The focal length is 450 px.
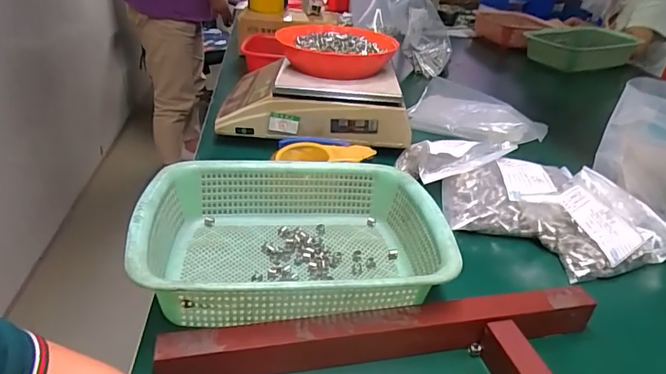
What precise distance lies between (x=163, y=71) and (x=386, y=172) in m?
1.512

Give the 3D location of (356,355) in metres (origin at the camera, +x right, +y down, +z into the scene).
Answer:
(0.021, 0.147, 0.394)

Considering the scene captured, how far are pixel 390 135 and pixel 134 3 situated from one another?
55.86 inches

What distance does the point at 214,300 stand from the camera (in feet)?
1.211

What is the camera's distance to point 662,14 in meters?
1.437

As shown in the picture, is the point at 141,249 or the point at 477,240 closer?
the point at 141,249

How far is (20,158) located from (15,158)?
2.4 centimetres

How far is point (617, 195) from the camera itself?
0.604 m

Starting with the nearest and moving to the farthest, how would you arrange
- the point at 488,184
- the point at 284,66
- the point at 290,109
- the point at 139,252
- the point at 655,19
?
the point at 139,252 < the point at 488,184 < the point at 290,109 < the point at 284,66 < the point at 655,19

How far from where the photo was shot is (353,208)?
1.895ft

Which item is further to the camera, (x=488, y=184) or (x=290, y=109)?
(x=290, y=109)

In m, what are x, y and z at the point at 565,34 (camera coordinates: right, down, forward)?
(0.698, -0.459, 1.353)

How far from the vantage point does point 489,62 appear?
148.7 centimetres

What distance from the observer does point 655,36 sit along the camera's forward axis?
1436 millimetres

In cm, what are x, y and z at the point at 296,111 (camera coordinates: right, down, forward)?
(-5.8, -12.0, 72.0)

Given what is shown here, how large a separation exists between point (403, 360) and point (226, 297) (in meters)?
0.168

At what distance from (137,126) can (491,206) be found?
2.550m

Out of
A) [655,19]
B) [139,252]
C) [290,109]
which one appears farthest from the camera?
[655,19]

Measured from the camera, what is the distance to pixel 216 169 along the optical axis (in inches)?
20.64

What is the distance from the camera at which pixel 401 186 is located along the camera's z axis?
539mm

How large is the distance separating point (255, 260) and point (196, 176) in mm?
121

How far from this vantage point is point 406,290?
402 millimetres

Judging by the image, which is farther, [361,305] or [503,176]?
[503,176]
